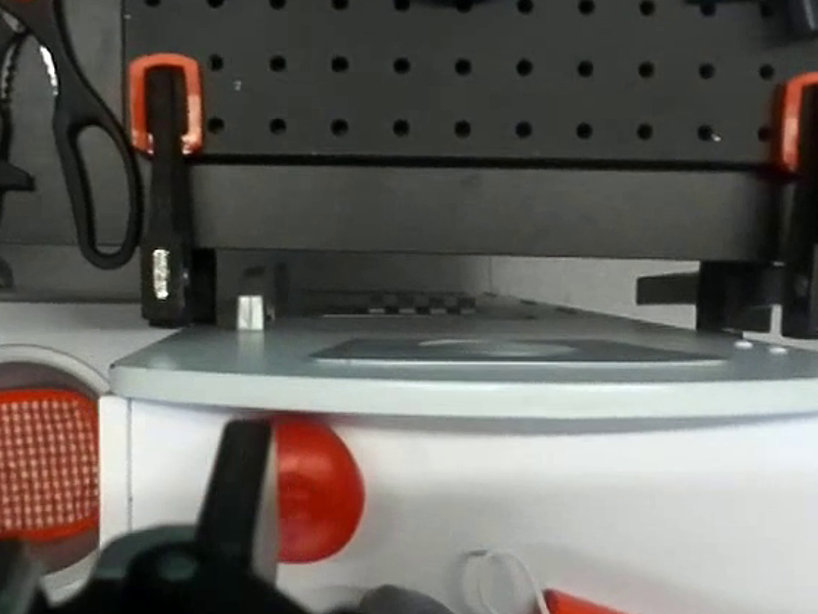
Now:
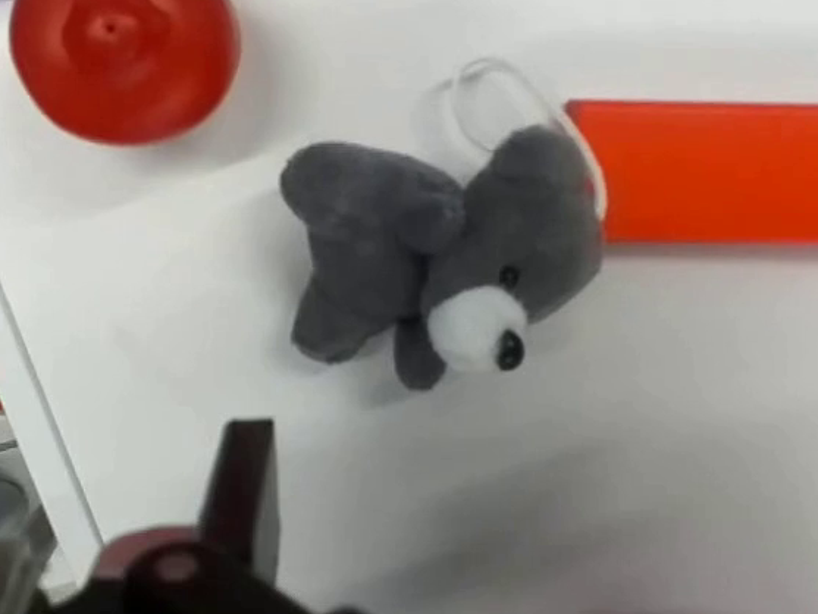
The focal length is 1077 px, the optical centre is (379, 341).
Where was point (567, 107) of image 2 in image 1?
[548, 594]
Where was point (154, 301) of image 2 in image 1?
out of view
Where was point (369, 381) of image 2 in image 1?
out of view
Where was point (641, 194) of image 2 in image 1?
out of view
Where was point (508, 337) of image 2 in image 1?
out of view
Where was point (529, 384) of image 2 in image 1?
out of view
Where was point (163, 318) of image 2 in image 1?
out of view
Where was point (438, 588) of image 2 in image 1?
out of view
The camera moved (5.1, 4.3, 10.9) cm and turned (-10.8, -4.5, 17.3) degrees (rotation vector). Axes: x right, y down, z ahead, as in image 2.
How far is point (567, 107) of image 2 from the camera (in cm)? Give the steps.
Match in image 1: (548, 594)
Lens distortion: small
Corrected for the turn = (548, 594) rotated by (10.8, 4.5, -17.3) degrees = (668, 318)
Disparity in y = 318 - 107 = 211 px
Pixels from centre = 318 - 341 = -23 px
Depth = (focal length * move down - pixels from centre * move ahead) / disparity = (1077 * 4.3 - (-23) * 10.9) / 211 = (4631.1 - (-250.7)) / 211 = 4881.8 / 211 = 23.1 cm
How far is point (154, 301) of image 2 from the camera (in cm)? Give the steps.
Match in image 1: out of view, so can't triangulate
Depth: about 24.3 cm
